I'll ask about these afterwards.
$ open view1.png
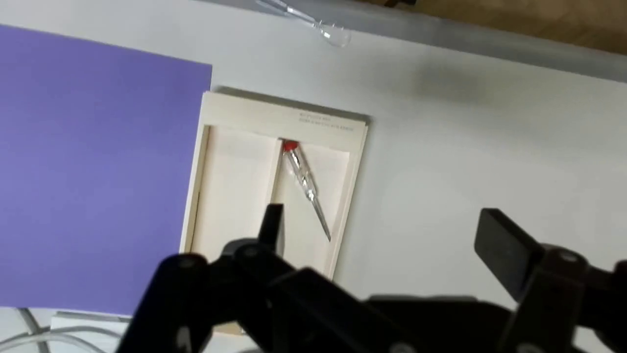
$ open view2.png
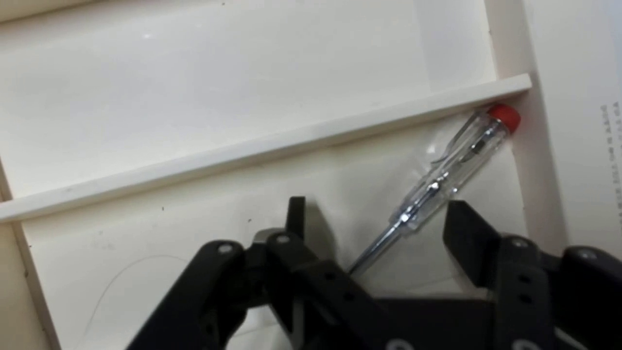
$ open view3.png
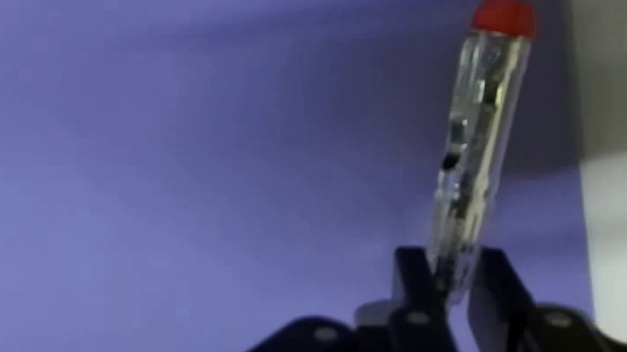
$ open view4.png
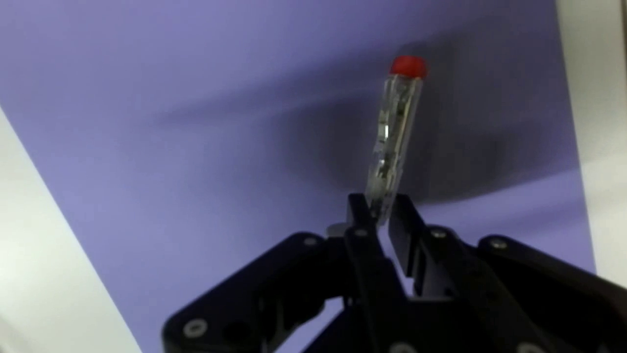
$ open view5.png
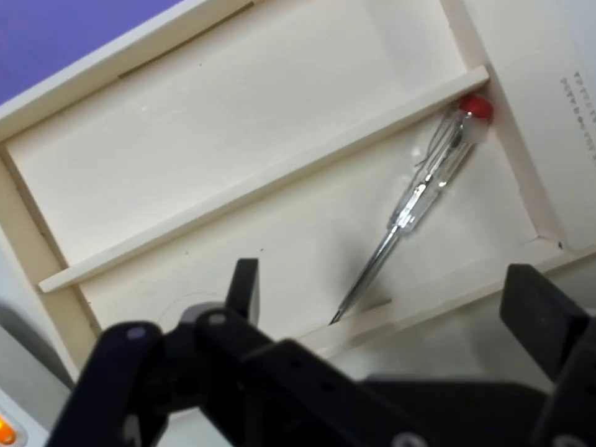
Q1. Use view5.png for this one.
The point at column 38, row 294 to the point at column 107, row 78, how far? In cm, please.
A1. 11.7

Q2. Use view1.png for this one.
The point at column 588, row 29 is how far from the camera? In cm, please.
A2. 120.9

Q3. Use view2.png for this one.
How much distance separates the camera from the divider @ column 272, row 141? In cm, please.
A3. 16.2

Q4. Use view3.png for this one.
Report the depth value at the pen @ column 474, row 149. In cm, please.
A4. 16.4

